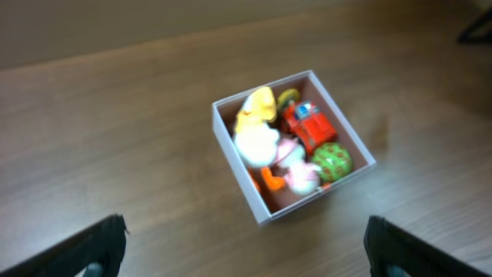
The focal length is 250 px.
- the duck at x=255, y=138 sideways correction: right: 1.3 centimeters
- jaw tips to the green ball forward along the gripper's pointing direction: 27.1 centimeters
- the duck at x=255, y=138 forward distance from tips along the tool axis: 28.1 centimeters
- the green ball lateral displacement relative to the gripper: right: 13.5 centimeters
